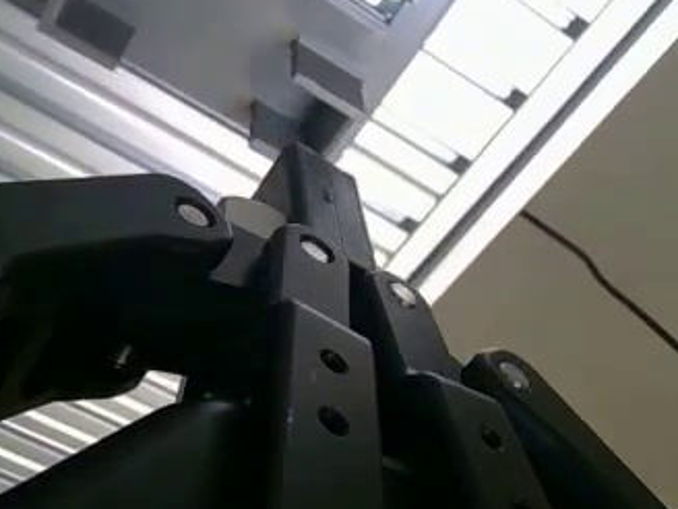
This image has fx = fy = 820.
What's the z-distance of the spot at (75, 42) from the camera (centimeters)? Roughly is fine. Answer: 30 cm.
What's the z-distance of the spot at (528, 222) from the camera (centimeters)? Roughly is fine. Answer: 138 cm.
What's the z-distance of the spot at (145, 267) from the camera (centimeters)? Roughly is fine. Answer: 10 cm.
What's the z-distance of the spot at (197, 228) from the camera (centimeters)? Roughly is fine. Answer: 11 cm.
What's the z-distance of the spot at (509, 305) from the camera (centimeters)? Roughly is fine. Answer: 150 cm.
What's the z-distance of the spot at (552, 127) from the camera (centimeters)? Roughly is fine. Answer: 38 cm.
